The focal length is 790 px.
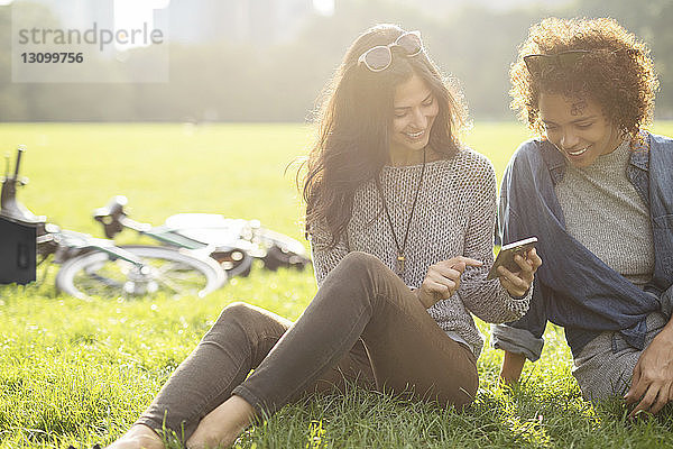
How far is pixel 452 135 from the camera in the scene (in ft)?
10.3

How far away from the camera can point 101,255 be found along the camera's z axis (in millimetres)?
5520

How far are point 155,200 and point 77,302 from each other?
21.2 feet

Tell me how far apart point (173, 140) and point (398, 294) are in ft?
82.7

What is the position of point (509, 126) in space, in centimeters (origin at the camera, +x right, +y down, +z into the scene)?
(834, -472, 3812)

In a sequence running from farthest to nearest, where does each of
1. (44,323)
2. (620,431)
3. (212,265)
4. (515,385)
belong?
(212,265) > (44,323) > (515,385) > (620,431)

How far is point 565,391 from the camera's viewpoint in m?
3.34

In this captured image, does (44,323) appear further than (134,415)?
Yes

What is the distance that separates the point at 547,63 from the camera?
9.57ft

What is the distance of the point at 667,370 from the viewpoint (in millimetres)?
2789

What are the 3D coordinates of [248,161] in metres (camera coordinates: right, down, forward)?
(-2.10, -1.51, 18.88)

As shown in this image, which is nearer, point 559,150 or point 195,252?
point 559,150

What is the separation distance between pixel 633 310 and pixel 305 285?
10.0 ft

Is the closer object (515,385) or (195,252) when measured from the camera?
(515,385)

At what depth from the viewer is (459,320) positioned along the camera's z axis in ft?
9.85

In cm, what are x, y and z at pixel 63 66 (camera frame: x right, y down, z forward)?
(-1599, -923, 4638)

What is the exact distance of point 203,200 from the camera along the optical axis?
11656mm

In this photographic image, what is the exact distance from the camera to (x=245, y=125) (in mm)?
50312

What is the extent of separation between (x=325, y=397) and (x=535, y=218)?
42.6 inches

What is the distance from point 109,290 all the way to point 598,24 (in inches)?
153

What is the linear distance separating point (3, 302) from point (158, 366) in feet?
6.31

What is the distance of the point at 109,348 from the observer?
404cm

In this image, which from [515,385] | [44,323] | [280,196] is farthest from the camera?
[280,196]
